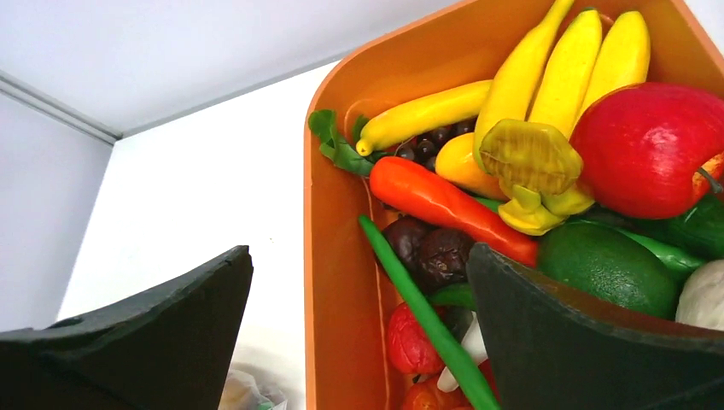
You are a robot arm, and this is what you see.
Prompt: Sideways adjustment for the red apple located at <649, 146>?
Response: Right: 0.152 m

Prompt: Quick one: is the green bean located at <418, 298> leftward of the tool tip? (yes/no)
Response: No

